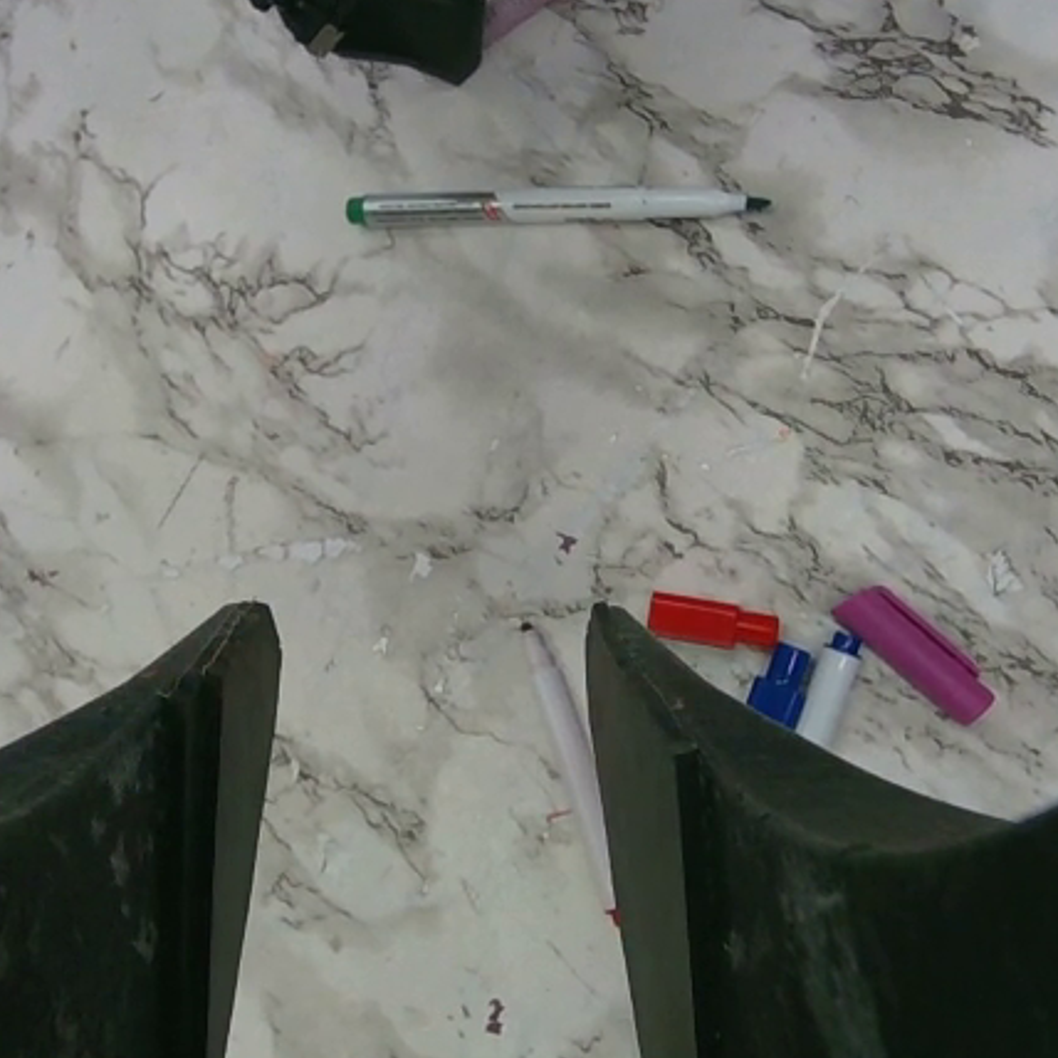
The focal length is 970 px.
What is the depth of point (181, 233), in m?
0.358
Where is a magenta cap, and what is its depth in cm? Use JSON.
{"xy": [878, 614], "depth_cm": 24.6}
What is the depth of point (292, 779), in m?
0.308
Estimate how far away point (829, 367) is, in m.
0.268
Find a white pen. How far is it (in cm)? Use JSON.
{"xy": [532, 206], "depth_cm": 29.9}
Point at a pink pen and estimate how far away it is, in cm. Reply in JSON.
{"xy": [525, 3], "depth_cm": 31.4}
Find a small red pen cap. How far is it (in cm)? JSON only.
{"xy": [681, 619], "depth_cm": 25.9}
